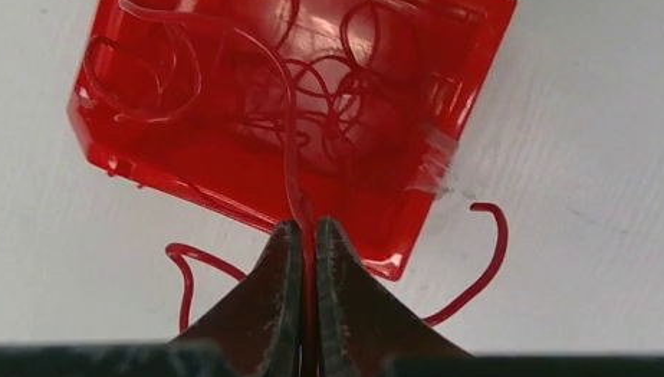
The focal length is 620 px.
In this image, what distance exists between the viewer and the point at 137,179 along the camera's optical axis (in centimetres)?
26.4

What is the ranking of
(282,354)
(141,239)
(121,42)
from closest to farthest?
(282,354)
(121,42)
(141,239)

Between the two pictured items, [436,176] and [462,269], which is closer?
[436,176]

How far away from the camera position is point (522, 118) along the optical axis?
309mm

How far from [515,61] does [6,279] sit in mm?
317

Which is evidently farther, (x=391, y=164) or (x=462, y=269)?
(x=462, y=269)

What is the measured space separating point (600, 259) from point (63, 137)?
29.6 centimetres

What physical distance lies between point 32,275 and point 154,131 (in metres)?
0.148

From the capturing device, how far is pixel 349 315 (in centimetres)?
8.9

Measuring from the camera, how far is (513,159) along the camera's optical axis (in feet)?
1.031

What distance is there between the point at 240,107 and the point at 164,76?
3.9cm

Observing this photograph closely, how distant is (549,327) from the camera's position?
33.1 centimetres

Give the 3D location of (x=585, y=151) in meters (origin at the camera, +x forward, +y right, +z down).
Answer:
(0.309, 0.125, -0.018)

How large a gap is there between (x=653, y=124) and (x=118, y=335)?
313 millimetres

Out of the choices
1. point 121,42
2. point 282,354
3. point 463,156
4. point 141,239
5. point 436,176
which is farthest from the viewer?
point 141,239

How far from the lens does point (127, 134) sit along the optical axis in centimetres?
27.9

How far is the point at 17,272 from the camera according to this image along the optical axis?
0.369 meters

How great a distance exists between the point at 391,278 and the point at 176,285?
0.152 metres

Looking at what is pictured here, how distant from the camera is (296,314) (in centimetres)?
9.1

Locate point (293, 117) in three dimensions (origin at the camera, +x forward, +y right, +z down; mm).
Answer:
(286, -18, -33)

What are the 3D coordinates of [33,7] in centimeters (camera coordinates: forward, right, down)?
(33.1, -16.4, -9.9)

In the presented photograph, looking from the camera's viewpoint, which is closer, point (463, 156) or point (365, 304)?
point (365, 304)

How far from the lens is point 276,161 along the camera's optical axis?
0.924ft
